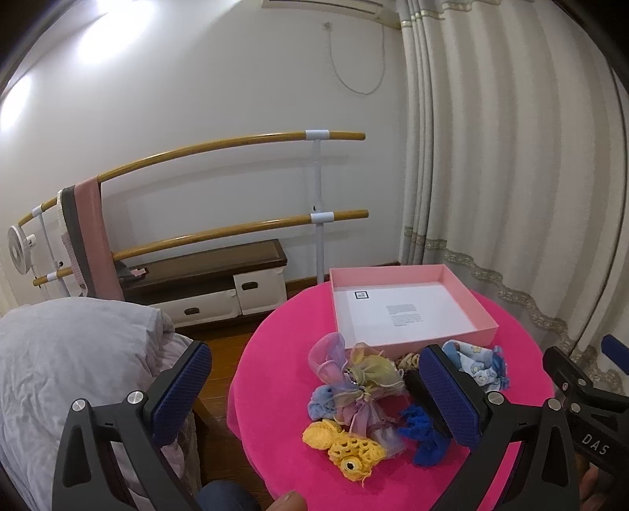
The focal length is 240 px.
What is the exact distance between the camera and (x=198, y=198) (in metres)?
1.478

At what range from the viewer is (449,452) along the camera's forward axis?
0.250 m

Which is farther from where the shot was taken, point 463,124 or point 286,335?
point 463,124

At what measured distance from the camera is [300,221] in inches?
56.54

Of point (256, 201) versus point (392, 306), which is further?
point (256, 201)

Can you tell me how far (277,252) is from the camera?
1.543 metres

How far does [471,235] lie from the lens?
1.348 meters

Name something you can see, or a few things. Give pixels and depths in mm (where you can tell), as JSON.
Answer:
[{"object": "yellow knitted fish", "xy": [346, 448], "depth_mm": 251}, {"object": "pastel see-through bag", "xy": [362, 381]}]

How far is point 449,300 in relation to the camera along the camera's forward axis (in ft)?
1.885

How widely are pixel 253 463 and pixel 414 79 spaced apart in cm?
202.6

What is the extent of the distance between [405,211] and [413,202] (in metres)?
0.125

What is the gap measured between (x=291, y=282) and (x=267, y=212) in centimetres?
58.0

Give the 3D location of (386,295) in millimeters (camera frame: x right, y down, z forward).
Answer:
(179, 55, 608)

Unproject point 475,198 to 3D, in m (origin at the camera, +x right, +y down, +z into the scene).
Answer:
(0.978, -0.457, 1.243)

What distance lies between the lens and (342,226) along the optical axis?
190.3cm

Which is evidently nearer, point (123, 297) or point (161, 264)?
point (123, 297)

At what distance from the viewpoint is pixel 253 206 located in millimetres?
1617

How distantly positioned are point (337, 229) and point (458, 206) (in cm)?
93.4
